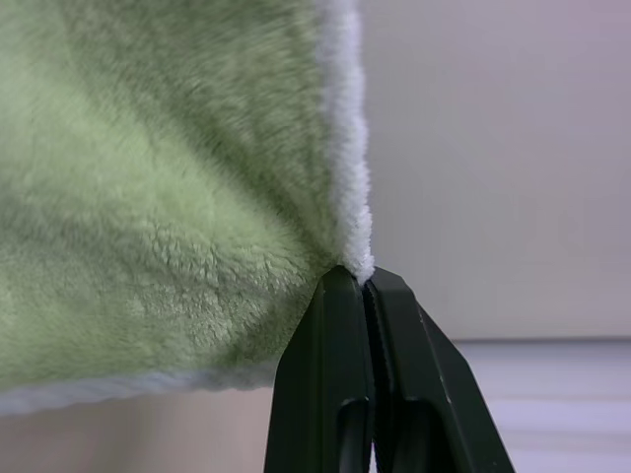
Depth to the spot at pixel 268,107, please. 3 inches.
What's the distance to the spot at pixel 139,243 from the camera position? 3 inches.
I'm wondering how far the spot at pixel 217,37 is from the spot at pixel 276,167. 1 inch.
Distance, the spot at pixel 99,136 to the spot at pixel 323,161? 2 inches.
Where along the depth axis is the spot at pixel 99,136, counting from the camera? 3 inches.
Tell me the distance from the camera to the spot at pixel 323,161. 3 inches.
